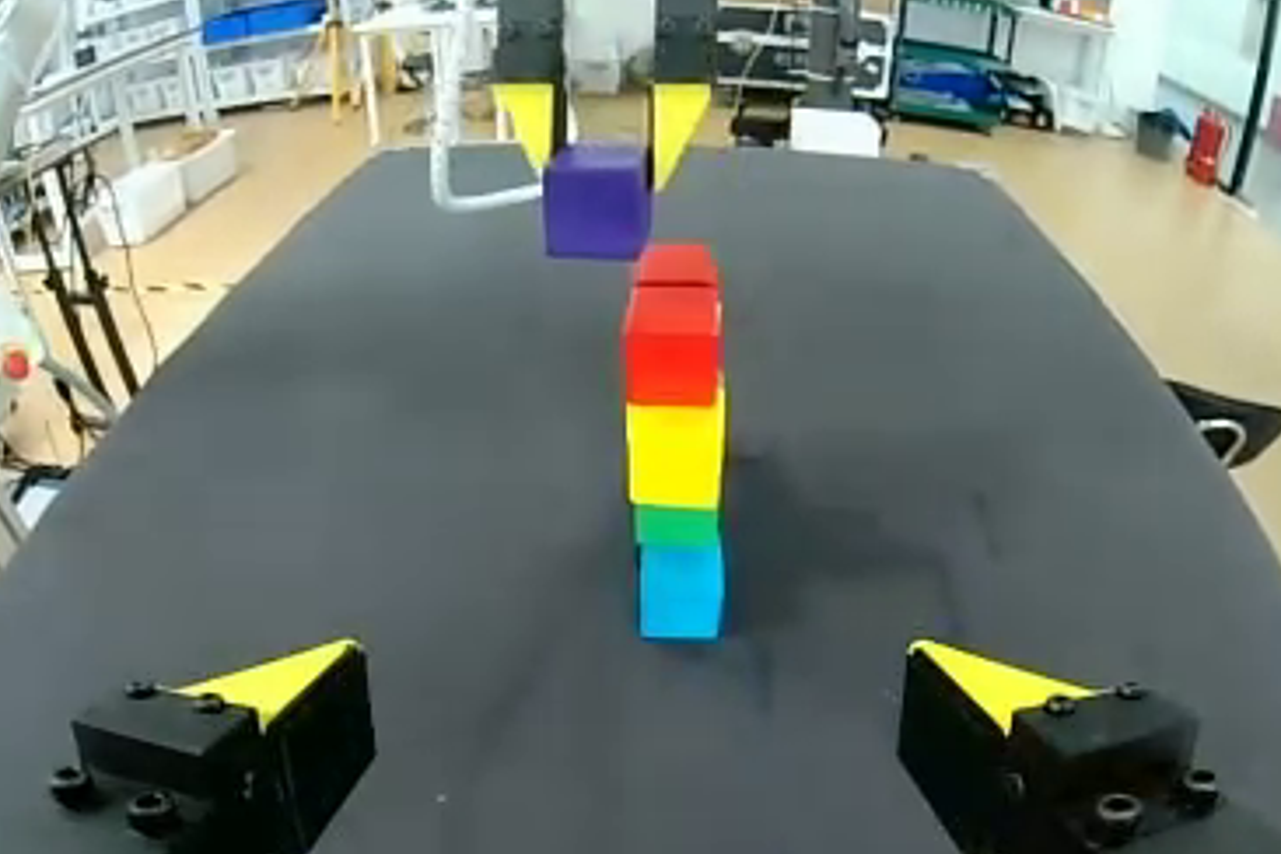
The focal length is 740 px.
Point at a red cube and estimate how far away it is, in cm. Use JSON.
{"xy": [666, 316], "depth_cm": 23.9}
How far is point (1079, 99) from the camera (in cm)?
387.2
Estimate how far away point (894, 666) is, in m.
0.262
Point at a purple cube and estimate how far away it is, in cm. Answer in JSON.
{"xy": [596, 183], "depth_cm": 22.0}
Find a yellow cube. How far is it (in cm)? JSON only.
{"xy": [677, 446], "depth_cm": 24.3}
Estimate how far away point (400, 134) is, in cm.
342.4
